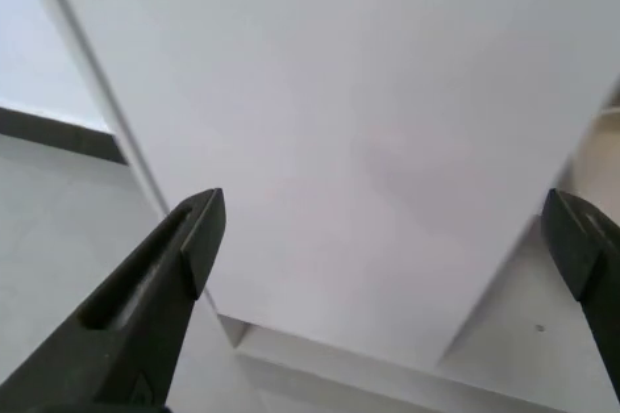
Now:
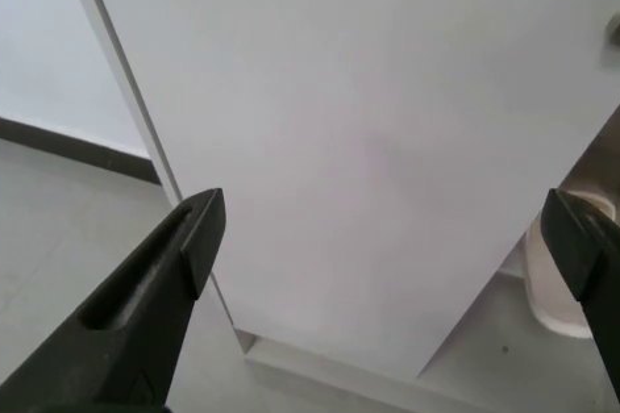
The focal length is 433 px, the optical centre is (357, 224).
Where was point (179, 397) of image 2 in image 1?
hidden
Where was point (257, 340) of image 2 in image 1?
[249, 329]
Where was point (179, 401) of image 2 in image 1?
hidden
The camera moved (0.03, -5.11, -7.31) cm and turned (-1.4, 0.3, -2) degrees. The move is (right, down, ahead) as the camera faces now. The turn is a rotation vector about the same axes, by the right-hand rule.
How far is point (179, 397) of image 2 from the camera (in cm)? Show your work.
Match in image 1: hidden, so can't triangulate
Depth ≈ 59.7 cm
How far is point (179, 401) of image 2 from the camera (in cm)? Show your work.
Match in image 1: hidden, so can't triangulate
Depth ≈ 59.4 cm
